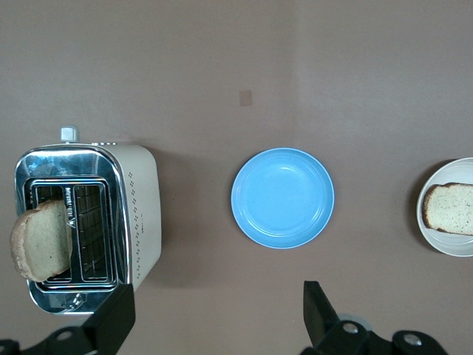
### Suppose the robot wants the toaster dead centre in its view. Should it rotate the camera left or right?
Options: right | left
left

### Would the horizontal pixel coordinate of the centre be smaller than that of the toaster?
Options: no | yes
no

